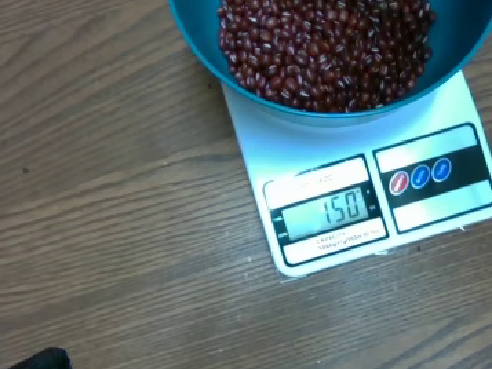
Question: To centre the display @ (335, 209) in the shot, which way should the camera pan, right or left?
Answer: right

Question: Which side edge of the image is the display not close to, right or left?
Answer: left

